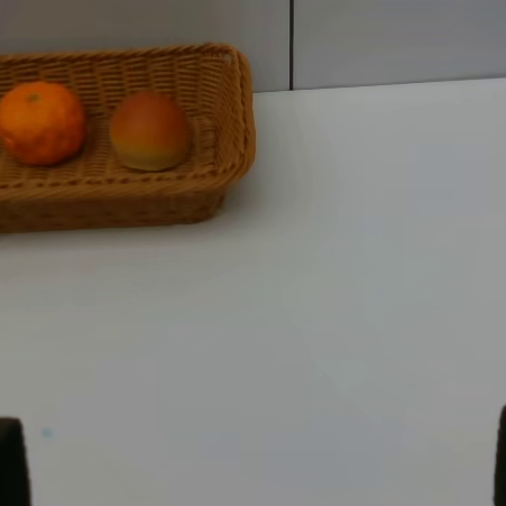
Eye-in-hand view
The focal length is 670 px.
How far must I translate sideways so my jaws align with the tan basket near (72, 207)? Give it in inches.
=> Left: 5 inches.
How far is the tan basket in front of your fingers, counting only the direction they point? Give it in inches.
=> Around 16 inches.
